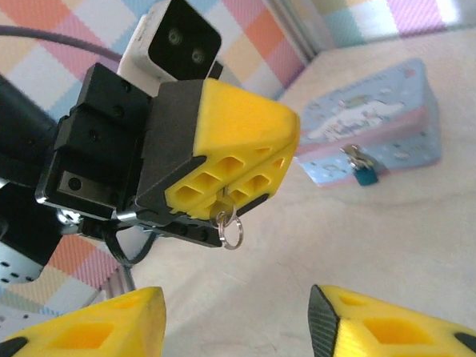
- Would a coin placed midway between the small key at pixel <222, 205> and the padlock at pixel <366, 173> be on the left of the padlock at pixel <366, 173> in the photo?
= yes
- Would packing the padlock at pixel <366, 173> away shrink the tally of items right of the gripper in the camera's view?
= yes
